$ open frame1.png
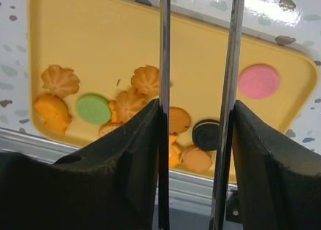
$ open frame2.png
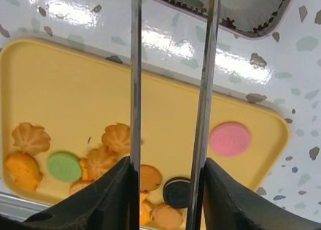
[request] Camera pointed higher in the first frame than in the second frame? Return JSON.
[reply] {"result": "no"}
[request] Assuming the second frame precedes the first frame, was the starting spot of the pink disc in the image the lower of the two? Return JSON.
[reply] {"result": "yes"}
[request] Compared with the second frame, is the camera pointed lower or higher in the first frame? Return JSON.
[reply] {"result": "lower"}
